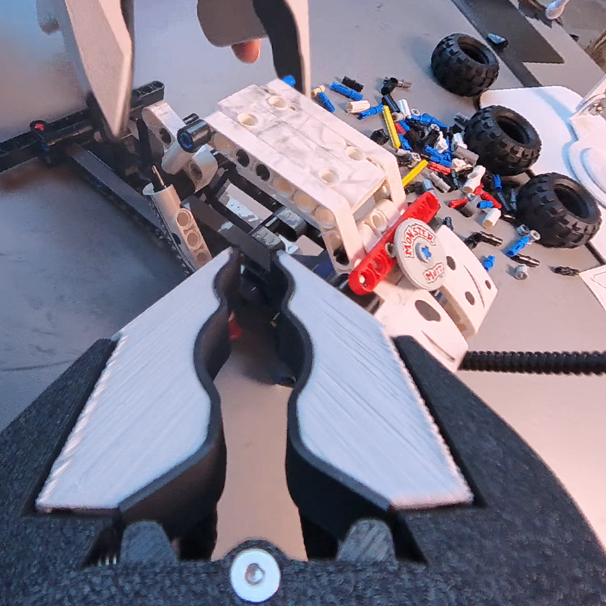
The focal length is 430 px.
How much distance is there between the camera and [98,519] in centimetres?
5.9

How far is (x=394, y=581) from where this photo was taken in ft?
0.174

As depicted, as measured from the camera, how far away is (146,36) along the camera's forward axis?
26.0 cm

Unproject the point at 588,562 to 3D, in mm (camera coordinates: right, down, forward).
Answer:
(37, 34, 62)

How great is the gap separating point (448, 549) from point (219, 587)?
3.1 centimetres

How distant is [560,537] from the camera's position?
6.4 cm

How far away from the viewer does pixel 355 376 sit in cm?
8.7

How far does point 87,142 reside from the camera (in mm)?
196

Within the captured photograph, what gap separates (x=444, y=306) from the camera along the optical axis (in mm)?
151

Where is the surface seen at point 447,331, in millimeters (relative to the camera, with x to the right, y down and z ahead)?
(45, 9, 144)

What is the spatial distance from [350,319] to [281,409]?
9.4 cm

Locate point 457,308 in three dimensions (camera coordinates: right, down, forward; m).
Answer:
(0.050, 0.002, 0.149)

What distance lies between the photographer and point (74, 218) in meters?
0.185

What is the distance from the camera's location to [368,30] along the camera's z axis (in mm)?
371
